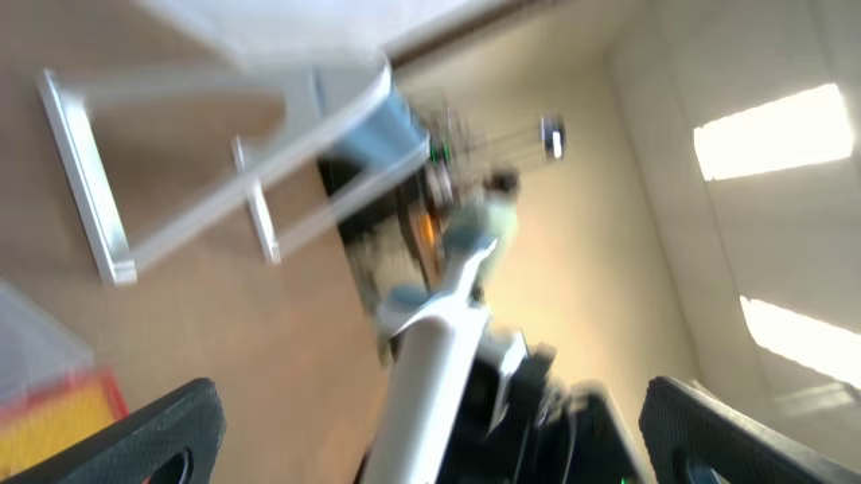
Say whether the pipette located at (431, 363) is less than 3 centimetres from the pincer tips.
no

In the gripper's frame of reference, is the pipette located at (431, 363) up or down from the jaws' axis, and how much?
3.0 centimetres down

